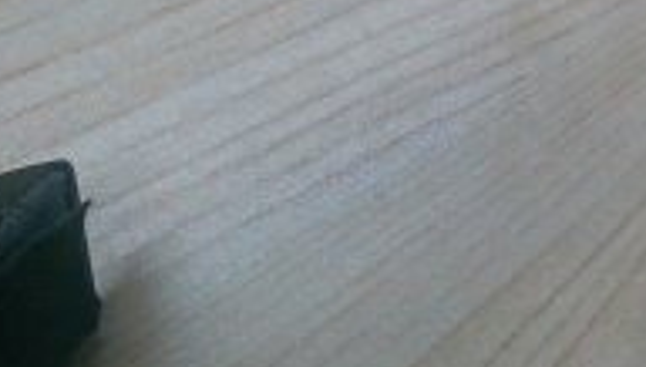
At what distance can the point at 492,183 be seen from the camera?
0.383ft

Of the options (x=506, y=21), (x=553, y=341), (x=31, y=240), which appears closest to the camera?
(x=31, y=240)

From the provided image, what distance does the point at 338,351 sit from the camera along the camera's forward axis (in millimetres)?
108

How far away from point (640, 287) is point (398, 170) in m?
0.042

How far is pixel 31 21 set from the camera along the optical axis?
0.443ft

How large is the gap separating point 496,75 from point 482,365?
0.163 feet

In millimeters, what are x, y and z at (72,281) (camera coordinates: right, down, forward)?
(-29, 12, 89)

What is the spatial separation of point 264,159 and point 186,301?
2.6 centimetres

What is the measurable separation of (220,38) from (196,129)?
0.018m

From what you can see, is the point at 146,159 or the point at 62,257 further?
the point at 146,159

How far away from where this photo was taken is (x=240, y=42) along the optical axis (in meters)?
0.131

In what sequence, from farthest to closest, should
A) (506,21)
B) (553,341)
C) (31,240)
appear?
1. (506,21)
2. (553,341)
3. (31,240)

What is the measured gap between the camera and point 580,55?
0.125 metres

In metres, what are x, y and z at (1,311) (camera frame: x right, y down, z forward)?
(-0.032, 0.013, 0.076)

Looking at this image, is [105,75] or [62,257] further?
[105,75]

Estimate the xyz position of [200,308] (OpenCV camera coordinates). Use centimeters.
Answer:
(-1.8, 1.9, 11.2)

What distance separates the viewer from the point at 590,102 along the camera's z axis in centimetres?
12.1

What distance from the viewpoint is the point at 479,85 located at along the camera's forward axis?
4.89 inches

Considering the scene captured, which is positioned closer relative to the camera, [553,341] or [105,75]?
[553,341]

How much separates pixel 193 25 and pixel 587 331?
3.32 inches

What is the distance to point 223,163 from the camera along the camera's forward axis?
12.1cm

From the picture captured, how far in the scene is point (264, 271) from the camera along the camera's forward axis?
4.47 inches

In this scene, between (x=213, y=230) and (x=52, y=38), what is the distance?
0.156 ft
